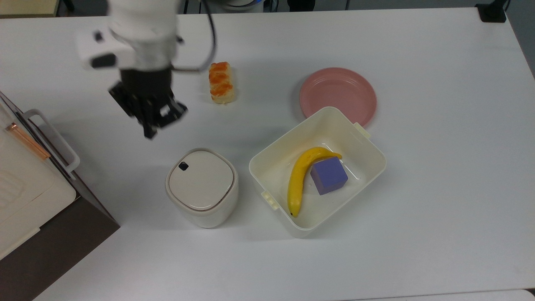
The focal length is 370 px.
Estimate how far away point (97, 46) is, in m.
0.465
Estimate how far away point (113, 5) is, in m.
0.436
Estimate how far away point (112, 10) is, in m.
0.447
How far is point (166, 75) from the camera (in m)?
0.534
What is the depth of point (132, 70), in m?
0.510
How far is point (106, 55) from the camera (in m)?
0.467
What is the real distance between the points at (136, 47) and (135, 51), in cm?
0.7
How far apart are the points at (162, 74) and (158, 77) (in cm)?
0.8
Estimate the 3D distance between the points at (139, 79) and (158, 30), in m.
0.087
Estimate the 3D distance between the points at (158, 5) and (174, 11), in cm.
4.2
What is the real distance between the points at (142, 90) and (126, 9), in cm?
12.8
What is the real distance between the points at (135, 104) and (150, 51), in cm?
13.7
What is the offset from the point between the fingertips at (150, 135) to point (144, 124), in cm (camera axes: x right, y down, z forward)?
0.1, -1.6, -3.4
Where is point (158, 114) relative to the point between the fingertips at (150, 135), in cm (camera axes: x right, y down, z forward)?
2.6, -3.4, -3.7
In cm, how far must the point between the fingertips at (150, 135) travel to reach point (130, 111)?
6.4
